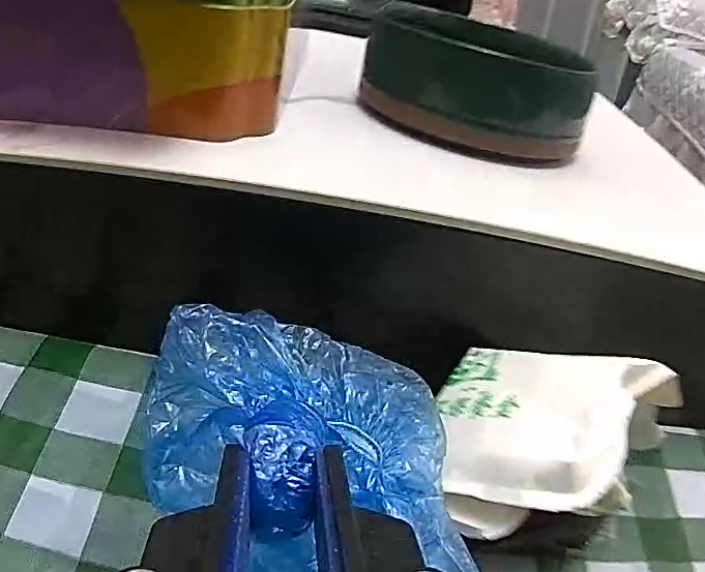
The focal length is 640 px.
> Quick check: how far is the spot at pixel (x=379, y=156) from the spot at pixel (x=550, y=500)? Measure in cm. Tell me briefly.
Around 18 cm.
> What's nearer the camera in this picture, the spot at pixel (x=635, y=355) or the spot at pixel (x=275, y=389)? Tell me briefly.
The spot at pixel (x=275, y=389) is nearer.
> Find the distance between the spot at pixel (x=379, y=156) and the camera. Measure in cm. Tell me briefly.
About 31 cm.
